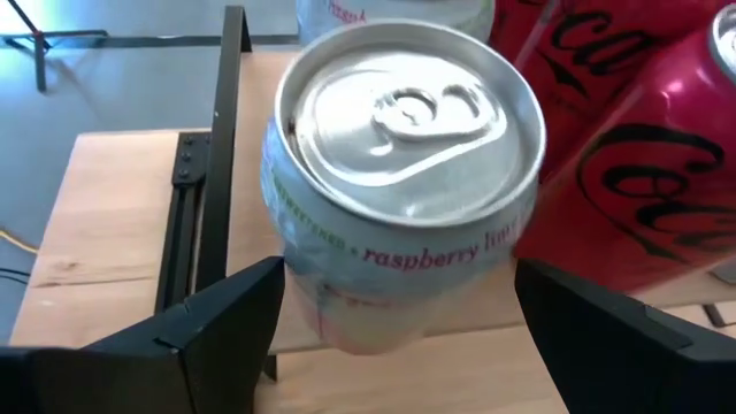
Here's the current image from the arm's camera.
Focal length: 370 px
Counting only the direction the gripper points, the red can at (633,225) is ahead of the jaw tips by 0.017 metres.
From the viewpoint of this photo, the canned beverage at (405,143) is 0.079 metres away.
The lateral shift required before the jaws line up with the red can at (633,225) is 0.077 metres right.
